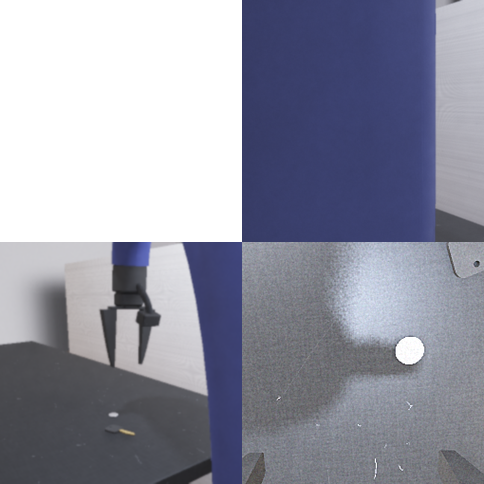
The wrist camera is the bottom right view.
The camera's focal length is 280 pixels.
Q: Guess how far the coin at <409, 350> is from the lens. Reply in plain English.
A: The depth of the coin at <409, 350> is 19.8 centimetres.
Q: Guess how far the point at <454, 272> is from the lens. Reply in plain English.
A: The depth of the point at <454, 272> is 18.6 centimetres.
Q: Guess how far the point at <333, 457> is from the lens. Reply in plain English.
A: The depth of the point at <333, 457> is 22.0 centimetres.
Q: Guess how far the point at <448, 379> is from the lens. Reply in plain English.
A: The depth of the point at <448, 379> is 20.9 centimetres.
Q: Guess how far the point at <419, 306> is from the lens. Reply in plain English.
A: The depth of the point at <419, 306> is 19.1 centimetres.
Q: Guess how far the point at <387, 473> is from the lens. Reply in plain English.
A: The depth of the point at <387, 473> is 22.9 centimetres.
